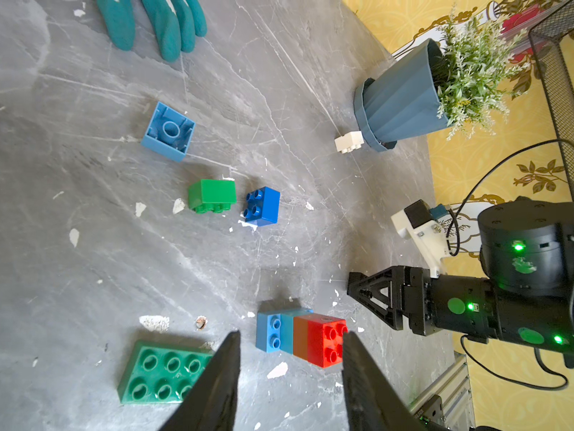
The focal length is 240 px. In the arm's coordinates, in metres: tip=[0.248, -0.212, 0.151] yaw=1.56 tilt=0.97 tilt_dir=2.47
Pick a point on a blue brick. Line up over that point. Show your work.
Blue brick: pixel (168, 137)
Going straight down, the gripper lands at: (173, 307)
Gap right in the image ≈ -0.023 m
Gap up in the image ≈ 0.127 m
Image right, in the arm's axes = (cos(yaw), sin(yaw)) = (cos(1.56), sin(1.56)) = (0.011, 1.000)
Image up, in the arm's axes = (-sin(yaw), cos(yaw)) = (-1.000, 0.011)
Move = gap right × image right + gap up × image up = -0.023 × (0.011, 1.000) + 0.127 × (-1.000, 0.011) = (-0.127, -0.022) m
Goal = tip + move = (0.248, -0.212) + (-0.127, -0.022) = (0.121, -0.234) m
Distance to move = √((-0.127)² + (-0.022)²) = 0.129 m
Lined up before moving (within 0.02 m)? 0.129 ≥ 0.02, so no
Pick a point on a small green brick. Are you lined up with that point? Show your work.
Small green brick: pixel (163, 371)
Going straight down, the gripper lands at: (173, 307)
Gap right in the image ≈ -0.008 m
Gap up in the image ≈ -0.037 m
Image right, in the arm's axes = (cos(yaw), sin(yaw)) = (cos(1.56), sin(1.56)) = (0.011, 1.000)
Image up, in the arm's axes = (-sin(yaw), cos(yaw)) = (-1.000, 0.011)
Move = gap right × image right + gap up × image up = -0.008 × (0.011, 1.000) + (-0.037) × (-1.000, 0.011) = (0.037, -0.008) m
Goal = tip + move = (0.248, -0.212) + (0.037, -0.008) = (0.285, -0.220) m
Distance to move = √(0.037² + (-0.008)²) = 0.038 m
Lined up (within 0.02 m)? 0.038 ≥ 0.02, so no
